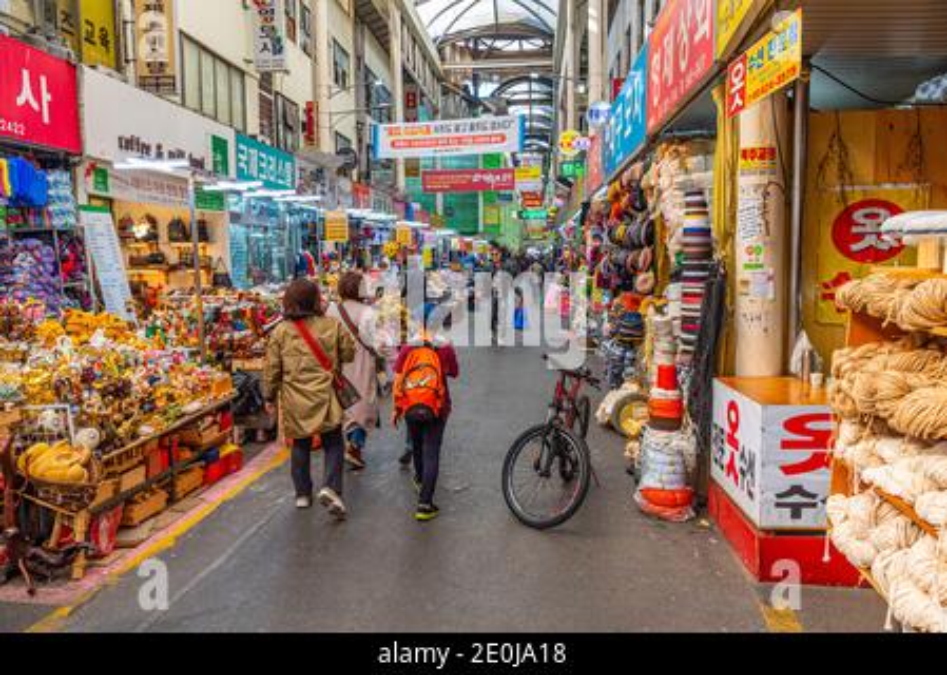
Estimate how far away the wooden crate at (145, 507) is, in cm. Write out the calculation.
Opposite edges: (121, 523), (168, 496)
Actual size: about 42.4 cm
Size in the image = sqrt((168 - 121)^2 + (523 - 496)^2) = 54 px
Focal length: about 770 px
Distance from the camera = focal length * actual size / size in the image = 770 * 42.4 / 54 = 604.6 cm
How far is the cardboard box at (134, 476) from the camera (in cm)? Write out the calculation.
Opposite edges: (119, 484), (146, 471)
Actual size: about 22.6 cm
Size in the image = sqrt((146 - 119)^2 + (484 - 471)^2) = 30 px
Distance from the camera = focal length * actual size / size in the image = 770 * 22.6 / 30 = 580.1 cm
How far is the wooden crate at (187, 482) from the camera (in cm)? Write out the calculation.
Opposite edges: (173, 491), (204, 471)
Actual size: about 31.7 cm
Size in the image = sqrt((204 - 173)^2 + (491 - 471)^2) = 37 px
Distance from the camera = focal length * actual size / size in the image = 770 * 31.7 / 37 = 659.7 cm
